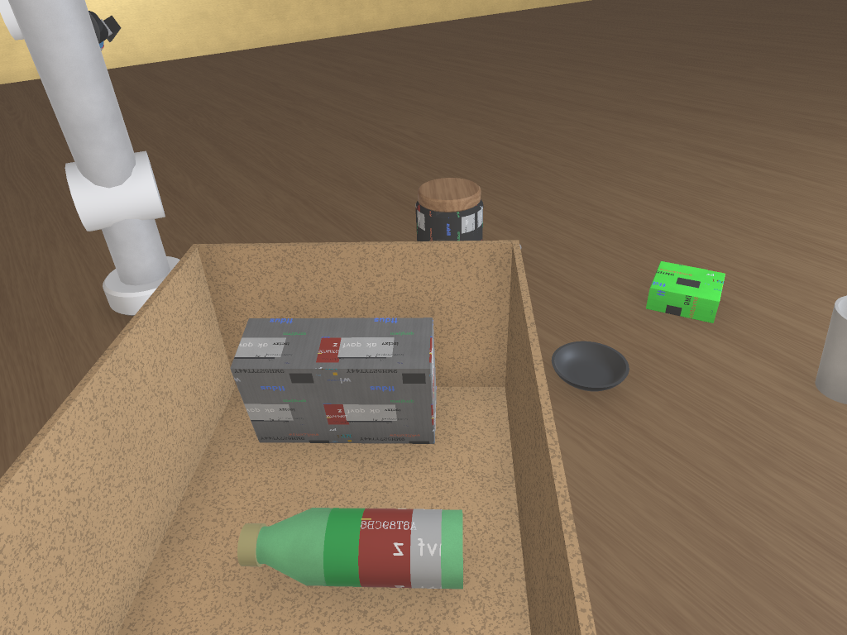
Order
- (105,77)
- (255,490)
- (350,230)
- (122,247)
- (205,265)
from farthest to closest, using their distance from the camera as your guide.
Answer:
(350,230) > (122,247) > (105,77) > (205,265) > (255,490)

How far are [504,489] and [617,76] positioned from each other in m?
1.668

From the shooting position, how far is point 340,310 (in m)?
0.575

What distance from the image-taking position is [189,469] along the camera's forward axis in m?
0.525

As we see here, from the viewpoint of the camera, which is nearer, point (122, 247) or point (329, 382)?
point (329, 382)

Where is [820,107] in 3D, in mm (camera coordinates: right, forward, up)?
(976, 1452, 515)

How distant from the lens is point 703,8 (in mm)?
3034

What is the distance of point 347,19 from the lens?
2694 millimetres

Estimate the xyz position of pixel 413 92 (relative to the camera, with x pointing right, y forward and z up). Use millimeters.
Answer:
(-30, 1742, 664)

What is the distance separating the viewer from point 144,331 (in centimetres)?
45.2

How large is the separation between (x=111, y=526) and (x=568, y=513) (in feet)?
1.030

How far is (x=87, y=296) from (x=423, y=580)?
25.59 inches

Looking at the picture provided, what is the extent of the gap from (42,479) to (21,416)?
337mm

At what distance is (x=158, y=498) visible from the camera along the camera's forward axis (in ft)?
1.547

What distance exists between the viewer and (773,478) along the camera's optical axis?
511mm

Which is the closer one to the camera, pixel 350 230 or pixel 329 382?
pixel 329 382

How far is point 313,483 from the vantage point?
0.521m
